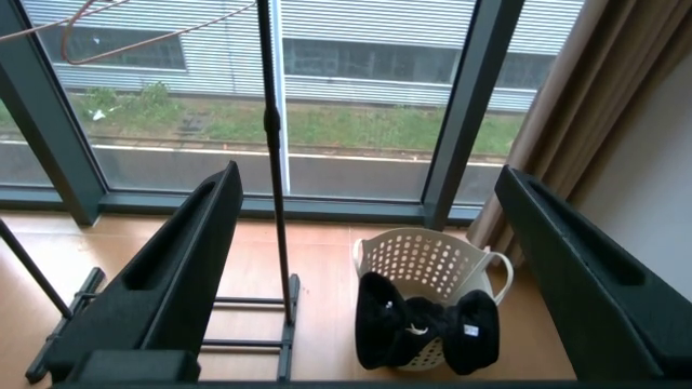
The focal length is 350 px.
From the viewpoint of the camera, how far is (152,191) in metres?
1.564

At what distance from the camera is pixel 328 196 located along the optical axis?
5.263 feet

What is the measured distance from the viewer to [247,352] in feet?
3.706

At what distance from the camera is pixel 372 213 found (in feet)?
5.126

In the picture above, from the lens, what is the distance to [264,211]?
5.060 feet

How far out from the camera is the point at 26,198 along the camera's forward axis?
149.3 centimetres
